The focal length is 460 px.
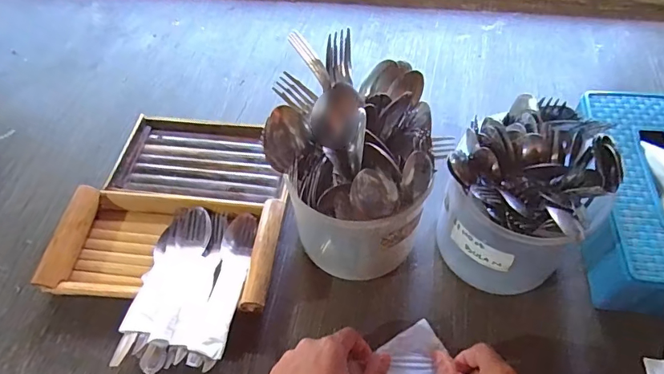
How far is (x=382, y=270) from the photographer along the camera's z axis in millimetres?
494

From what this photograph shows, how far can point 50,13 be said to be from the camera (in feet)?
2.616

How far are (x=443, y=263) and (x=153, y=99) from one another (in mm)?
456

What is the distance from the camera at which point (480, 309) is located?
488 mm

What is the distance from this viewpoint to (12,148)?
24.42 inches

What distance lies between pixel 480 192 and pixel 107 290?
398mm

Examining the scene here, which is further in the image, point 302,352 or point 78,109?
point 78,109

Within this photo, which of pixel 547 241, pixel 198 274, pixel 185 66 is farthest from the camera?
pixel 185 66

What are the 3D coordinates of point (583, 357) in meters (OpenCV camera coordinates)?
(0.247, 0.167, 0.451)

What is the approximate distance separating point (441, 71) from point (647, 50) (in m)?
0.313

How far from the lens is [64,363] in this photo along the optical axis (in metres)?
0.469

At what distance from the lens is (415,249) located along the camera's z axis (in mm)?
523

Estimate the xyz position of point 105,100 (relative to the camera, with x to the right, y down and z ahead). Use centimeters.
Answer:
(-32.4, -12.3, 65.8)

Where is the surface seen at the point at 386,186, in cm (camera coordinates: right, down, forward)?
(4.3, 0.0, 36.4)

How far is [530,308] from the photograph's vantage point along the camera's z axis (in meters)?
0.485

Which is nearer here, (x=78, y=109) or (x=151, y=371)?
(x=151, y=371)

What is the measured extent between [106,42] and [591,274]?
77.3cm

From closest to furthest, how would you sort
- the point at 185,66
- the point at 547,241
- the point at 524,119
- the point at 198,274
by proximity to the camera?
1. the point at 547,241
2. the point at 524,119
3. the point at 198,274
4. the point at 185,66

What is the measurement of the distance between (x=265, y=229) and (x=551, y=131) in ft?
0.982

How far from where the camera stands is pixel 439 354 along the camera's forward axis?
44.9 cm

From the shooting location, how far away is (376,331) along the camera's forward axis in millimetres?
473

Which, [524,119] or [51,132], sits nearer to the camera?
[524,119]

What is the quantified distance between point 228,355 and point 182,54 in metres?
0.473
